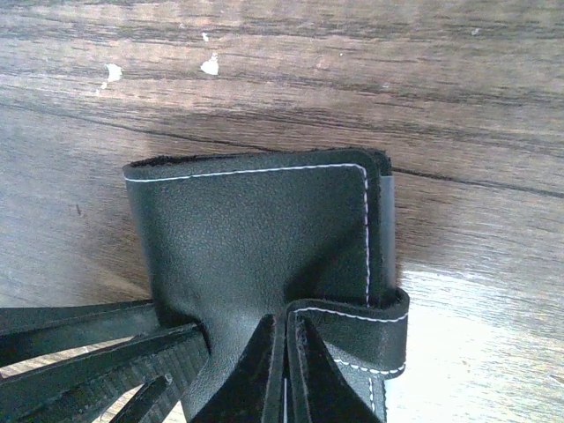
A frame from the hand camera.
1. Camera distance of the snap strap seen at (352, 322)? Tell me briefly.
The snap strap seen at (352, 322) appears at a camera distance of 9.2 cm.
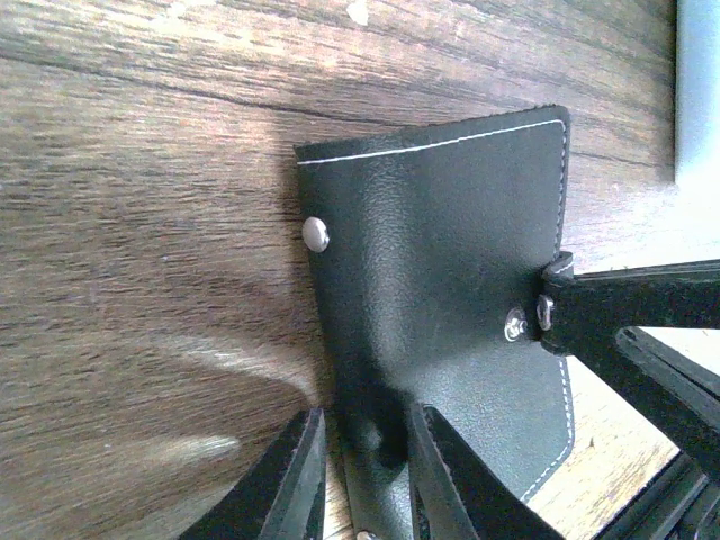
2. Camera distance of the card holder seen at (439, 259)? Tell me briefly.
The card holder seen at (439, 259) appears at a camera distance of 9.7 cm.
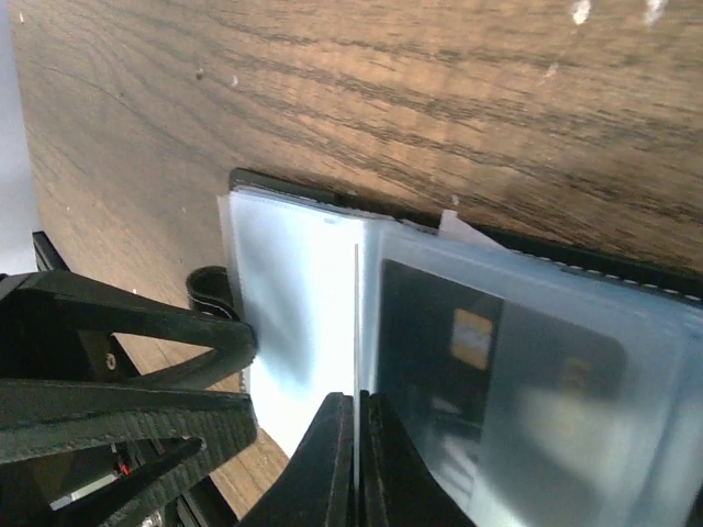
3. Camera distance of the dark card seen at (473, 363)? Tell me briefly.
The dark card seen at (473, 363) appears at a camera distance of 9.3 cm.
